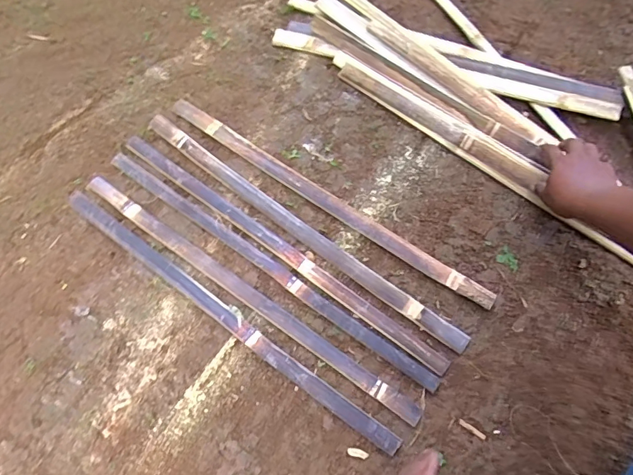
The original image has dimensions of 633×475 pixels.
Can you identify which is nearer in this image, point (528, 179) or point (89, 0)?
point (528, 179)

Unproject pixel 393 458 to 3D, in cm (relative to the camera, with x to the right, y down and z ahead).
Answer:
(10.6, 30.5, 60.5)

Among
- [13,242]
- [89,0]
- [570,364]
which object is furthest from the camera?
[89,0]

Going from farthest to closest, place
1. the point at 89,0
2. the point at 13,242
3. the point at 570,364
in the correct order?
1. the point at 89,0
2. the point at 13,242
3. the point at 570,364

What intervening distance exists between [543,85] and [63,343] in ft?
2.98

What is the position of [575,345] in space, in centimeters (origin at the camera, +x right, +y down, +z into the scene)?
(39.0, 16.3, 66.0)

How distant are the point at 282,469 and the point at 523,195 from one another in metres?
0.57

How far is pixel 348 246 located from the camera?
0.72 metres

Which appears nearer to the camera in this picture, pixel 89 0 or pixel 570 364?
pixel 570 364

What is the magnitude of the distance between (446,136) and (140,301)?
58.0 cm

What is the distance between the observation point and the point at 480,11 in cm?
90.7

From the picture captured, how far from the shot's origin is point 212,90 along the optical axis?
33.32 inches

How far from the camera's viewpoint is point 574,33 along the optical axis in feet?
2.83

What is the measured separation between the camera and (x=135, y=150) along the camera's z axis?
30.77 inches

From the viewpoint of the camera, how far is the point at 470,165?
2.494 feet

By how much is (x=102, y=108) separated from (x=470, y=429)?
0.84 metres

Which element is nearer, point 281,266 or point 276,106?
point 281,266

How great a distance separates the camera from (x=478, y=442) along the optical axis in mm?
619

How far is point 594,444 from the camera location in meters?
0.61

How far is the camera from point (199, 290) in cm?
68.9

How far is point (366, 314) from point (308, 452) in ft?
0.69

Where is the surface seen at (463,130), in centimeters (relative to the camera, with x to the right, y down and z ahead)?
(25.1, -18.4, 75.1)

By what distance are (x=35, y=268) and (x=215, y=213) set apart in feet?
1.00
